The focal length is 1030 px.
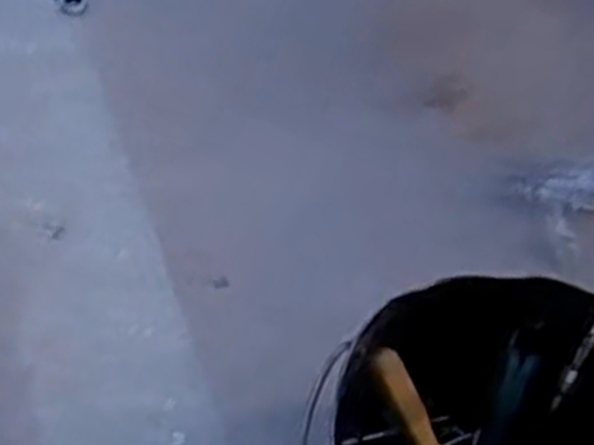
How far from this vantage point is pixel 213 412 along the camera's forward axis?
0.827 meters

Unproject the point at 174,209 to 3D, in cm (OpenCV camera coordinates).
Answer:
(-10.9, -1.3, 90.8)

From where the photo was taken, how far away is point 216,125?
0.943 m

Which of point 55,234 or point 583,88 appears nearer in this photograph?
point 55,234

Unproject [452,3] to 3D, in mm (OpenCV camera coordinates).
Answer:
(156, -221, 1023)

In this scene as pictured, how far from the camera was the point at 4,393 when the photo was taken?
0.821 metres

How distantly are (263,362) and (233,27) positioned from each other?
343 mm

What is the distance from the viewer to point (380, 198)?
0.908 metres

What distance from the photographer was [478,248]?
2.916 ft

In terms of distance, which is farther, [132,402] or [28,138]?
[28,138]

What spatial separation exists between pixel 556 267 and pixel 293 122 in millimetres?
266

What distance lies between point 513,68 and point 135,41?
368 mm

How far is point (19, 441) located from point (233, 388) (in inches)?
6.80

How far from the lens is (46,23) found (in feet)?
3.234

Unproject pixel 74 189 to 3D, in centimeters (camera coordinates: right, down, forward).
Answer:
(-19.8, -3.0, 90.6)

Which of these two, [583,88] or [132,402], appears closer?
[132,402]

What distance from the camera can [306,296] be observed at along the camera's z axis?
88.1cm

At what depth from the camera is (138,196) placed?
0.912 meters

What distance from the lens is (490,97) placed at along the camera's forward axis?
969mm

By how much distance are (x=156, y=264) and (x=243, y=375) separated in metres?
0.125

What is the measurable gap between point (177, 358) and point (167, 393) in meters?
0.031
